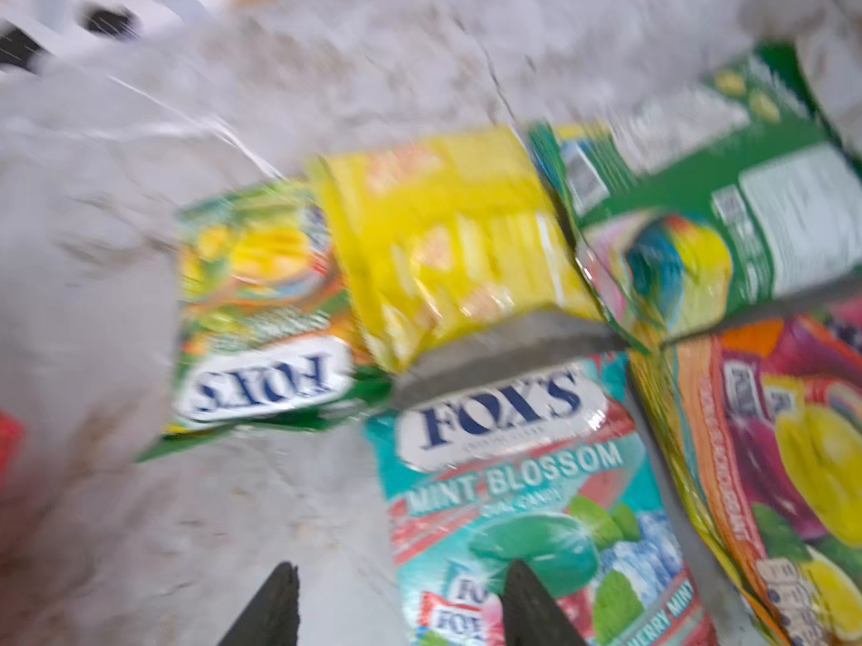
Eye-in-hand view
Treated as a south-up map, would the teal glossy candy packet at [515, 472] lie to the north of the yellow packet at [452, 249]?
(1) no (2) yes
(2) yes

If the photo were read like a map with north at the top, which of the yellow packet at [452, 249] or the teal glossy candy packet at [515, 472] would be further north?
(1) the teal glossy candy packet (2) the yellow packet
(2) the yellow packet

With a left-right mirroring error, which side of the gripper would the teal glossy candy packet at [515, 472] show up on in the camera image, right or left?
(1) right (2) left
(2) left

